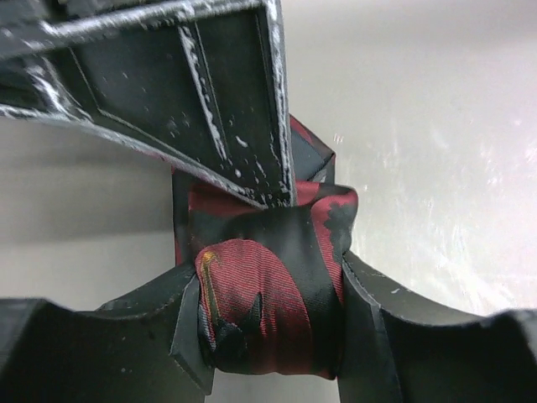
How far is the dark red patterned fabric necktie from where the picture was taken? [cm]
=> 10.1 centimeters
